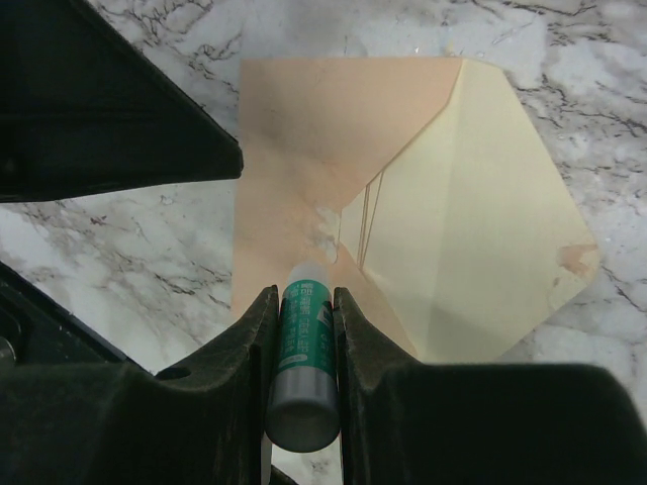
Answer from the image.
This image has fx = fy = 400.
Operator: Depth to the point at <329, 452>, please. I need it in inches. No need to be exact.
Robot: 9 inches
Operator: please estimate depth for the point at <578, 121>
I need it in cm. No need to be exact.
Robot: 16 centimeters
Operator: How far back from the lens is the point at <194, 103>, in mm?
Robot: 142 millimeters
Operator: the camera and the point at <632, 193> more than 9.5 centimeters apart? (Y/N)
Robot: Y
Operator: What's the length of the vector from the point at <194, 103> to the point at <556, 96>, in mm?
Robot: 147 millimeters
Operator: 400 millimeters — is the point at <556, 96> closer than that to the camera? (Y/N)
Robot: Y
